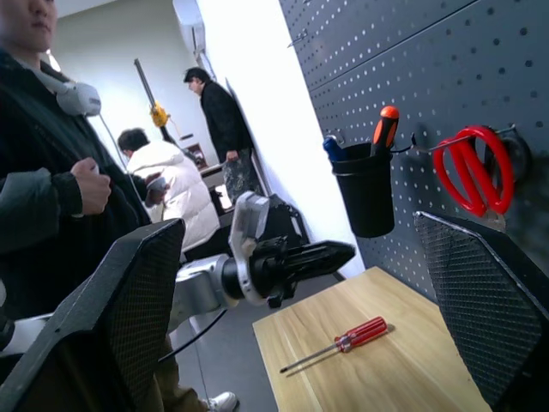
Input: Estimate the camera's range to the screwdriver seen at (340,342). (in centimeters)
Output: 52.5 centimeters
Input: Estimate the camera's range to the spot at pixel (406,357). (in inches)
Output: 18.3 inches
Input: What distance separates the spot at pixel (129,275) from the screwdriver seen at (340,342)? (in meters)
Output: 0.520 meters
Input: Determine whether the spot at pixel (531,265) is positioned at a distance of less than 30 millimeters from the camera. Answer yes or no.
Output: no
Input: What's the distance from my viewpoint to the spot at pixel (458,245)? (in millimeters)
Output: 82 millimeters
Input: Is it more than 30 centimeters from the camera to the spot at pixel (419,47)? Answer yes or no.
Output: yes
